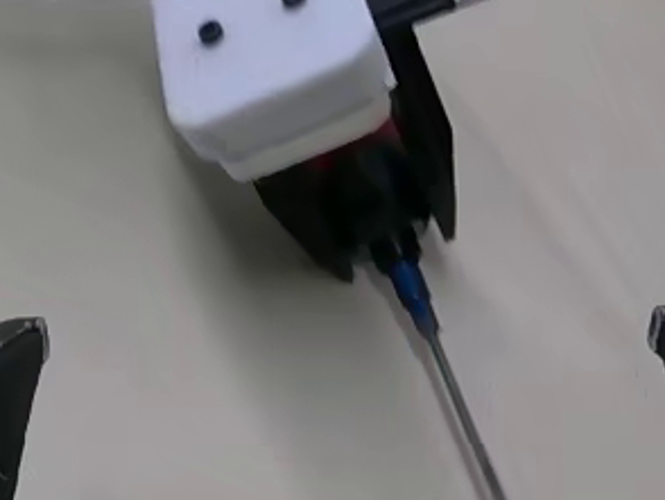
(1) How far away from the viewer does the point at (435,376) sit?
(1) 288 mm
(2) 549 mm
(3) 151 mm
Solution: 1
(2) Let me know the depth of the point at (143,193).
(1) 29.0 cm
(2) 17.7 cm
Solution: 1
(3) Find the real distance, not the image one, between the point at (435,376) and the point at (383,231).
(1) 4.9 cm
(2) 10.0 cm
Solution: 1
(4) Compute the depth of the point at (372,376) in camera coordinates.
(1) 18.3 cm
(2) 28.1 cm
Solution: 2
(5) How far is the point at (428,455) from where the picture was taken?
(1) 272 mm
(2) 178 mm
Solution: 1
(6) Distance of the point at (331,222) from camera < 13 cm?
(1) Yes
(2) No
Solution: 2
